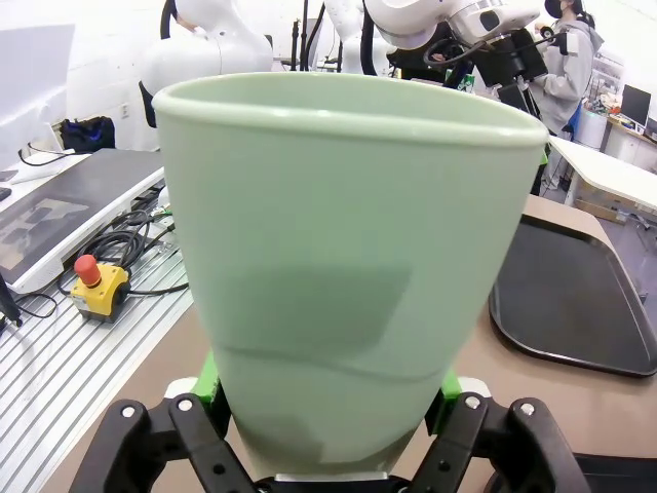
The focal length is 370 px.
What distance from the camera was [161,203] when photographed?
71.9 centimetres

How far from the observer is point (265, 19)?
3.234 m

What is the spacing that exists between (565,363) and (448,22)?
0.441m

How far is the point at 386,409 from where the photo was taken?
84 millimetres

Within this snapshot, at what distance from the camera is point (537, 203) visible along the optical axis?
0.693m

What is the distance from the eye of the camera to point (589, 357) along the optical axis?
34.6 centimetres

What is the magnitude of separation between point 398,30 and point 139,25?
3144 millimetres

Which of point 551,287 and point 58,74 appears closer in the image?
point 551,287

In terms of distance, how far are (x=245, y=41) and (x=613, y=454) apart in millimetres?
793

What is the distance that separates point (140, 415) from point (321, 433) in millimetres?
50

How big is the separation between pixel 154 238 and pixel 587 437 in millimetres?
761

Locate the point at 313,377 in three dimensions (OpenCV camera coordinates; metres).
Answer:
(-0.003, 0.025, 0.075)

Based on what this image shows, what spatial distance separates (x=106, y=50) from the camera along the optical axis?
224.5 centimetres

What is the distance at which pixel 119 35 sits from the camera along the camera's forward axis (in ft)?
7.569

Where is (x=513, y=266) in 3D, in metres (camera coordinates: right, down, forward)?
(0.262, 0.016, 0.487)

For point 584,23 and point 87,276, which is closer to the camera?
point 87,276

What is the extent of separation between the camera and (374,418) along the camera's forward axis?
85 millimetres

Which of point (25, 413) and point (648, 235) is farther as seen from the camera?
point (648, 235)

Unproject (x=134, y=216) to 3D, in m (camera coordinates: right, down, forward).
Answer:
(-0.437, -0.088, 0.753)

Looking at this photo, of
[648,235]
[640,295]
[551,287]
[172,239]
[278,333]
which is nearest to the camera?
[278,333]

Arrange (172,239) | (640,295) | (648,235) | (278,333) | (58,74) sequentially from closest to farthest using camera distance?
(278,333) → (172,239) → (58,74) → (640,295) → (648,235)

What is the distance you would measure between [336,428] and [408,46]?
1.758ft

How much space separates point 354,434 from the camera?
8.8 centimetres
